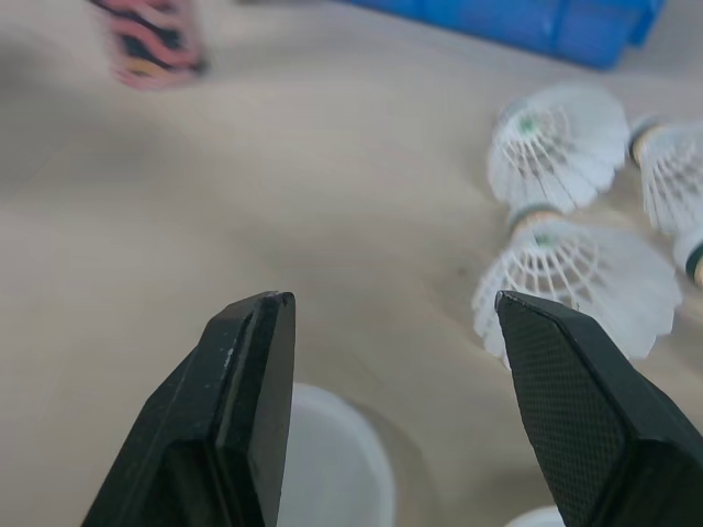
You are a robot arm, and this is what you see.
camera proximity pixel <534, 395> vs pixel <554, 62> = pixel <534, 395>
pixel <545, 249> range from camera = 0.175 metres
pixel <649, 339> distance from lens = 0.151 metres
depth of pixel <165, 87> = 0.299 metres
